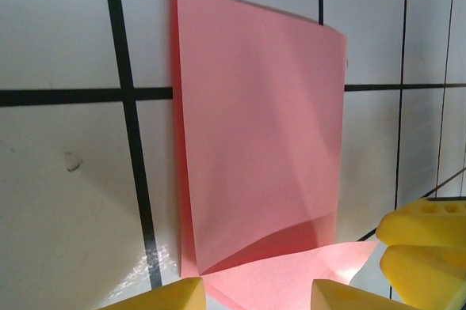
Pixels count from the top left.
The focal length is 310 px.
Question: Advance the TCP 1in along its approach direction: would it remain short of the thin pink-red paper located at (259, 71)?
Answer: Yes

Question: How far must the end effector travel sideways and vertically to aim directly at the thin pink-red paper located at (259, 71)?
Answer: Right 0.0in; up 2.2in

